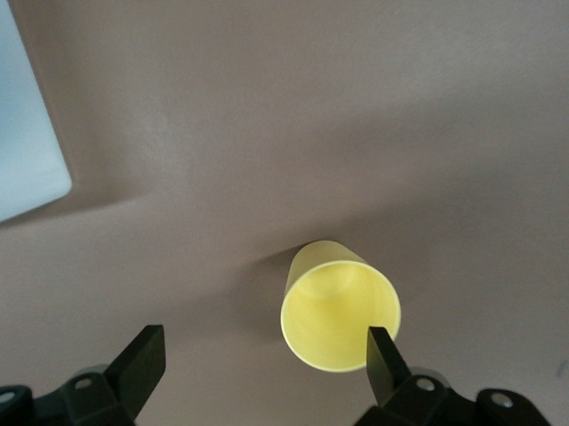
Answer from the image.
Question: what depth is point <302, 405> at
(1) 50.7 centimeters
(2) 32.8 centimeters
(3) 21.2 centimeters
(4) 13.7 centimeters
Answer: 2

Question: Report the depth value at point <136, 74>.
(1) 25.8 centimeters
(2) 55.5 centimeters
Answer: 1

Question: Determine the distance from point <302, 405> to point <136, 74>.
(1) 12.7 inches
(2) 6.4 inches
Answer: 1

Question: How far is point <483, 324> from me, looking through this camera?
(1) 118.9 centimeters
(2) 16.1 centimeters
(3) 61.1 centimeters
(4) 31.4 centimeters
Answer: 4

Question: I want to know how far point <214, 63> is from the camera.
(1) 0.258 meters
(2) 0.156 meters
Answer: 1

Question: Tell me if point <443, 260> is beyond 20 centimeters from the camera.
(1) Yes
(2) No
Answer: 1

